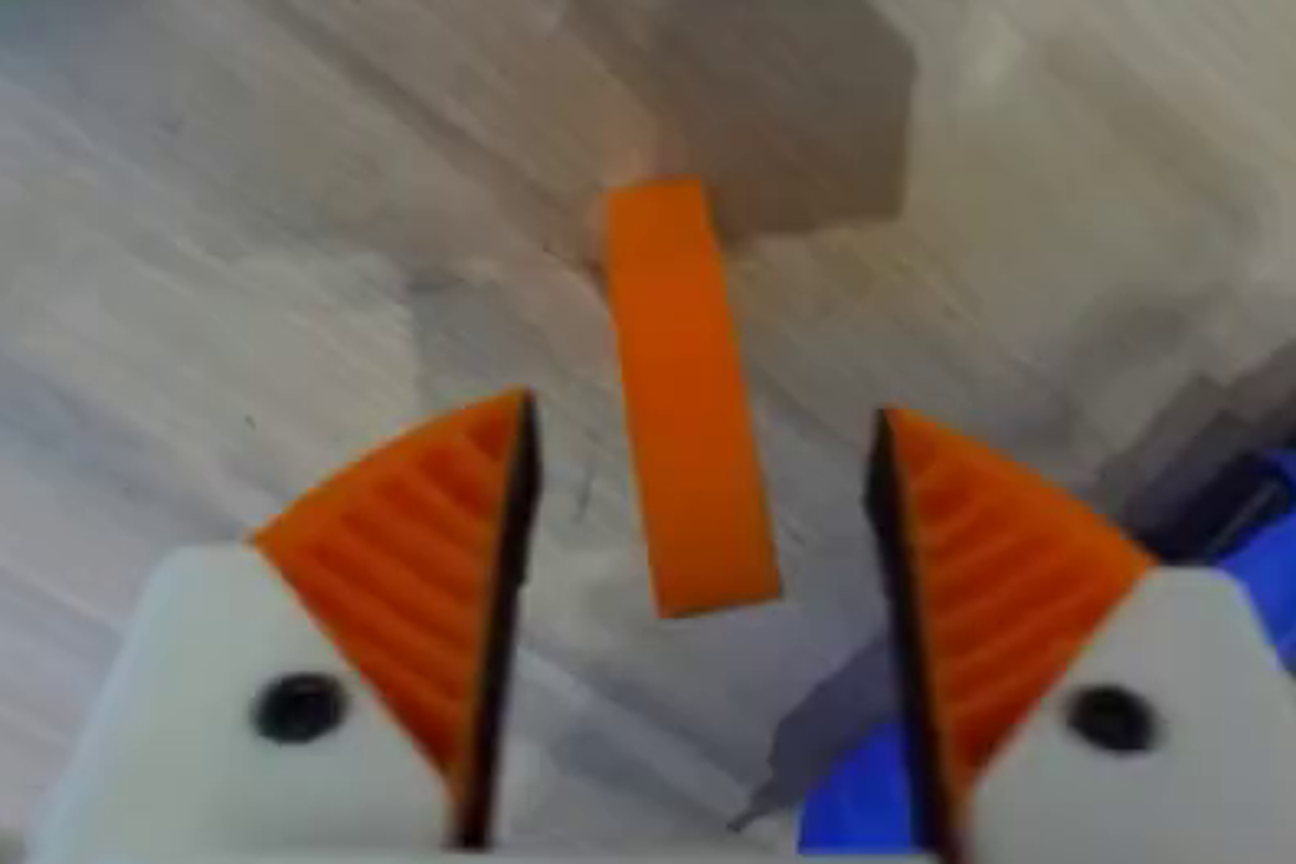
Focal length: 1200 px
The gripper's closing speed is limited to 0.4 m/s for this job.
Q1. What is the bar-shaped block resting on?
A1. It is resting on a pale, streaky surface that looks like wood.

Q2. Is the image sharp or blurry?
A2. Somewhat blurry

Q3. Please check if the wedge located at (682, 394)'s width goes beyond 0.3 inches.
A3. Yes.

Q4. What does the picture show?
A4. A gripper with two white and orange fingers is open around an orange bar-shaped block on a pale surface, with something blue at the lower right.

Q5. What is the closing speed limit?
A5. The closing speed limit is 0.4 m/s.

